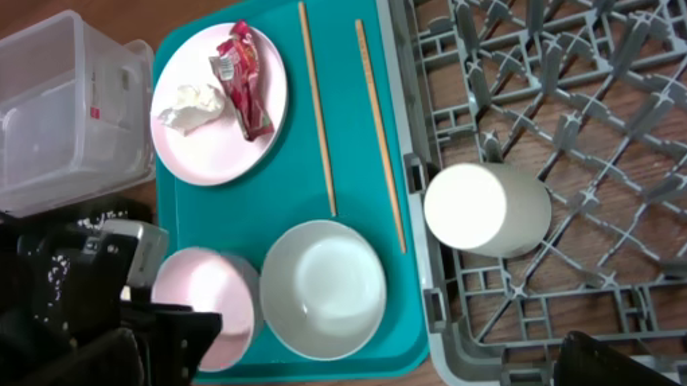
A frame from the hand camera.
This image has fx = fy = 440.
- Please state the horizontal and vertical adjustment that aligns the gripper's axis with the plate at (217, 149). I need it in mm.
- Left 149 millimeters and down 88 millimeters
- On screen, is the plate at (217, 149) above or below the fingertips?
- Above
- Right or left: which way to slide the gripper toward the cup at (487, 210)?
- Right
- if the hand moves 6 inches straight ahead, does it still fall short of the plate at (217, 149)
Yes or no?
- Yes
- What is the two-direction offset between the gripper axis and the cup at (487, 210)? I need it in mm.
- Right 88 millimeters and down 52 millimeters
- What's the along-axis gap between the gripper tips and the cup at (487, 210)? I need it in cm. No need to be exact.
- 18 centimeters
